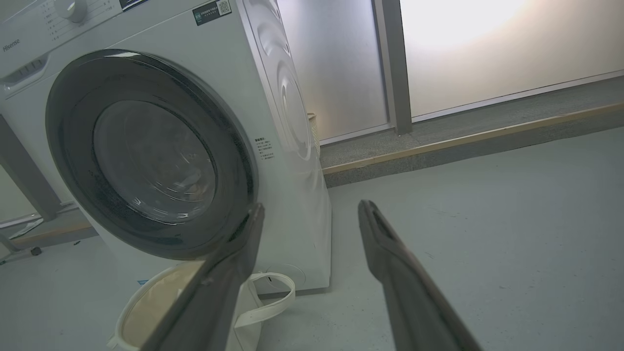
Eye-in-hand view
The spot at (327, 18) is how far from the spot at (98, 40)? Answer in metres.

1.077 metres

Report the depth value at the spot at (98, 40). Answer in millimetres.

450 millimetres

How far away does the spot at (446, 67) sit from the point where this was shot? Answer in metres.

1.327 metres

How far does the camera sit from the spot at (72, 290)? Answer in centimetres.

104.8 centimetres

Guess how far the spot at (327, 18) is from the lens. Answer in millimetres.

1228 millimetres

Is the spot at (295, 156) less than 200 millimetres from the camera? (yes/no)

no

